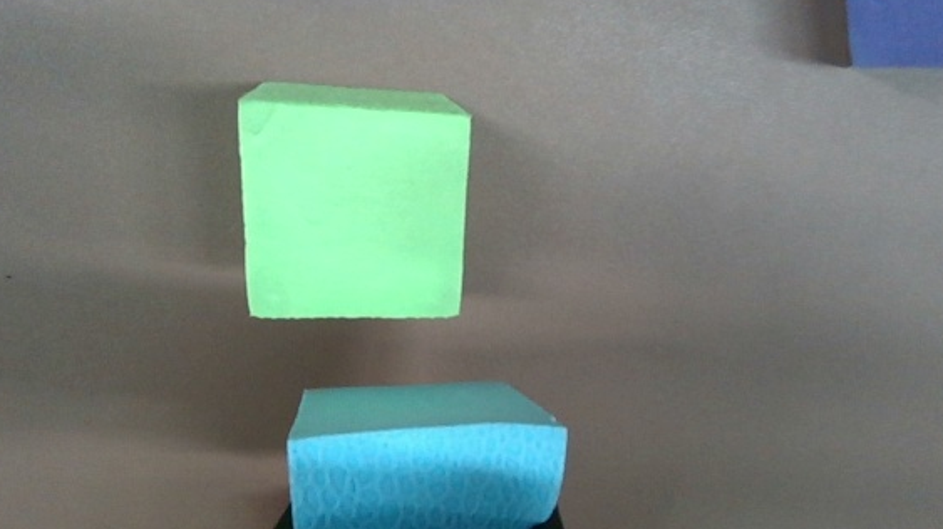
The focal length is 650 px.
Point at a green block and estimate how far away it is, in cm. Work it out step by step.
Location: (352, 169)
Endpoints: (243, 200), (464, 200)
Apparent span = 464 - 243 = 221 px
Actual span ≈ 5.8 cm
Distance = focal length × actual span / apparent span = 650 × 5.8 / 221 = 17.1 cm
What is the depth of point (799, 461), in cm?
31.4
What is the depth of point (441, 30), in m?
0.22
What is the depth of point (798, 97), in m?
0.25
